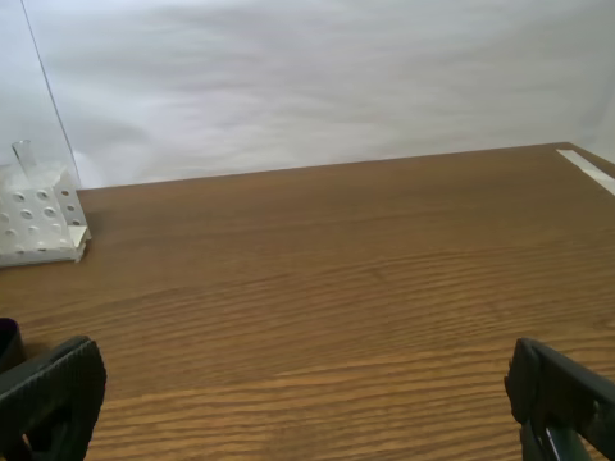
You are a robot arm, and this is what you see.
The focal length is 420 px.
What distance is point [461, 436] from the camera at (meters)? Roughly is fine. 0.26 meters.
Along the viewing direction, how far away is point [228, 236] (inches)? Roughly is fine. 19 inches.
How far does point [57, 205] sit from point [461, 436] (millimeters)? 410 millimeters.
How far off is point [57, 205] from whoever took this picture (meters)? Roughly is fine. 0.41 meters.
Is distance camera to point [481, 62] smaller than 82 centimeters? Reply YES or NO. YES.
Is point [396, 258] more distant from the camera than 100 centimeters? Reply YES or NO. NO.
